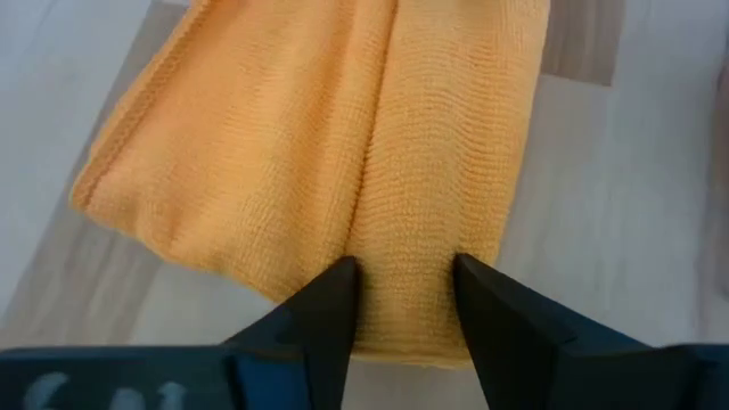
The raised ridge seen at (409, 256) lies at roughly 11 cm from the camera.
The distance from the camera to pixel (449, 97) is 12 cm.
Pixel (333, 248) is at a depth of 12 cm.
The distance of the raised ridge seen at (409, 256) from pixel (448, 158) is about 3 cm.
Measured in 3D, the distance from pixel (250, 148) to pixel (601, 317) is 12 cm.
